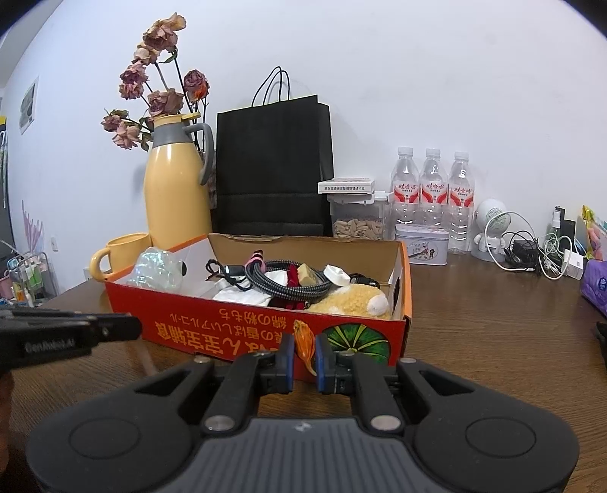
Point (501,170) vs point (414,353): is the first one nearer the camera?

no

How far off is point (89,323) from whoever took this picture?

4.4 in

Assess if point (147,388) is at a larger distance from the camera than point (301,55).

no

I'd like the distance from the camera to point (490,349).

9.6 in

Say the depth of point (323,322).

7.8 in

